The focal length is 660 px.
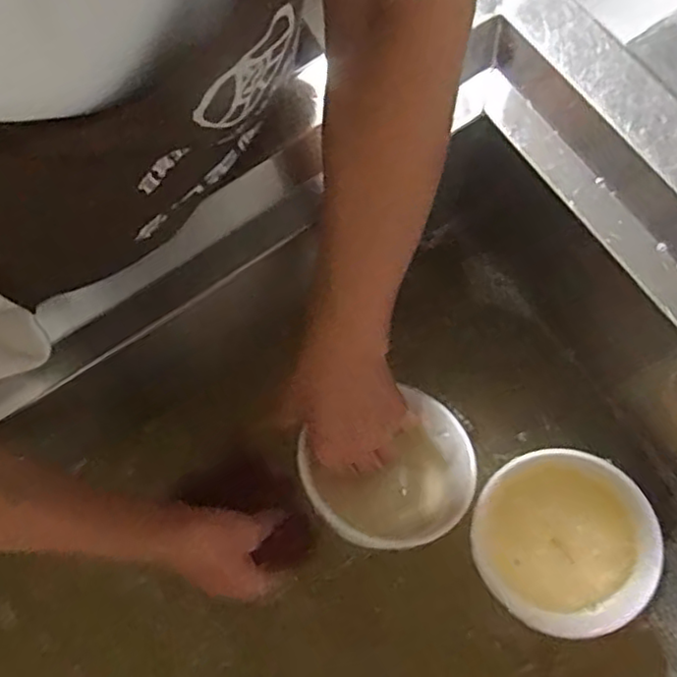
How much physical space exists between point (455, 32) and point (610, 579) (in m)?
0.384

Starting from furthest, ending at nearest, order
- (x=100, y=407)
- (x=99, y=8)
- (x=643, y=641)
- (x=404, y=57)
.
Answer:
(x=100, y=407)
(x=643, y=641)
(x=404, y=57)
(x=99, y=8)

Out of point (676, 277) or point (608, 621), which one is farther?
point (608, 621)

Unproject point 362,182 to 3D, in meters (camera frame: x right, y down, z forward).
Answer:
(0.012, -0.080, 0.336)

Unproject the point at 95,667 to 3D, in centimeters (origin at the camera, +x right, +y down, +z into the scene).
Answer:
(-17.9, 24.3, 47.3)

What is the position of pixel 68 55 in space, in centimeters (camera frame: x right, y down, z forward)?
(-7.1, -7.4, 16.8)

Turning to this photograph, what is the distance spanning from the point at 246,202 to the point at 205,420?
20.0 cm

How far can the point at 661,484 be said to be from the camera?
480 millimetres

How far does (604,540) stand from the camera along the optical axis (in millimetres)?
490

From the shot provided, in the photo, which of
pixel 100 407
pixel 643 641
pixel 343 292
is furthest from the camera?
pixel 100 407

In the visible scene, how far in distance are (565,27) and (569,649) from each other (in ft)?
1.374

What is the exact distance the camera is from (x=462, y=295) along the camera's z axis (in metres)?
0.538

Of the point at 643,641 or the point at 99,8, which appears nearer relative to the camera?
the point at 99,8

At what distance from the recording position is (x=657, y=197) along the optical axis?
1.274ft

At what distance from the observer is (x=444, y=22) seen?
0.940 feet

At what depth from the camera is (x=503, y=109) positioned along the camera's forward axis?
425 millimetres

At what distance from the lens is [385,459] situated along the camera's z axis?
18.99 inches

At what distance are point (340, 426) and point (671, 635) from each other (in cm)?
26.7

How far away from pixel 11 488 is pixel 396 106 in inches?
10.56

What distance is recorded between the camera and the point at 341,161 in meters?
0.336

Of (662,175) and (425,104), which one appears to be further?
(662,175)

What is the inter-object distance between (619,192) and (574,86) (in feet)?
0.236

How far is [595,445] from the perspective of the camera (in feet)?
1.589
